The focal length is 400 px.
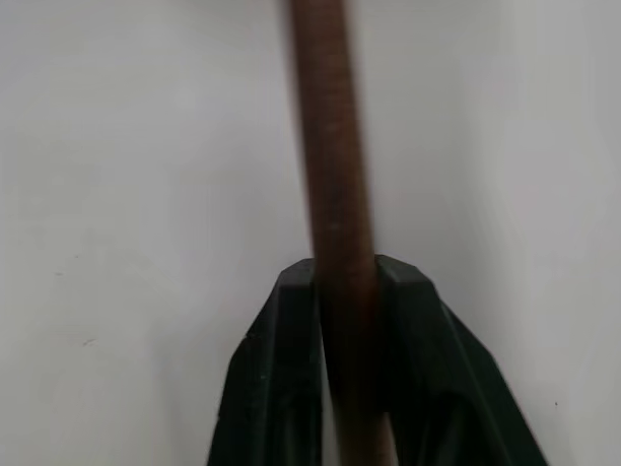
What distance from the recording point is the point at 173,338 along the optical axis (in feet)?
0.351

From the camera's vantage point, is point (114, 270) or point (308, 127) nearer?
point (308, 127)

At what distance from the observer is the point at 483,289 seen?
111 millimetres

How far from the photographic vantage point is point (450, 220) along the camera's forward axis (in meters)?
0.108

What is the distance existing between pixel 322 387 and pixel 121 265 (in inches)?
2.79

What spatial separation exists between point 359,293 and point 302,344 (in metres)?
0.018

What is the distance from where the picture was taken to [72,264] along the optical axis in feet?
0.344

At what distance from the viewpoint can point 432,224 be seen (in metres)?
0.107

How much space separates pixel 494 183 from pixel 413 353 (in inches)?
2.66

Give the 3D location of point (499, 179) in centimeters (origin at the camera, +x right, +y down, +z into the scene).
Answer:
(5.3, -1.5, 11.1)

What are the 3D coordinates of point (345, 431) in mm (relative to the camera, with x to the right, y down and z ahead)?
(7, 41, 81)

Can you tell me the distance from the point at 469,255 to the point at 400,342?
53 mm

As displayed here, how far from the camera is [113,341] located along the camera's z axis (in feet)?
0.347

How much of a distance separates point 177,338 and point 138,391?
18mm

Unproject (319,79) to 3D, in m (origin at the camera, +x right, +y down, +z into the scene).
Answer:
(0.002, -0.028, 0.073)

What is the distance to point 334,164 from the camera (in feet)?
0.242

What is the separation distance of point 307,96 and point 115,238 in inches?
2.61

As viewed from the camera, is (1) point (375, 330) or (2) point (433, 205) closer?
(1) point (375, 330)

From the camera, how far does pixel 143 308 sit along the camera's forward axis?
10.7 centimetres

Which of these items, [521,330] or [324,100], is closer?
[324,100]

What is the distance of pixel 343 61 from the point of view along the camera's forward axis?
0.075 m
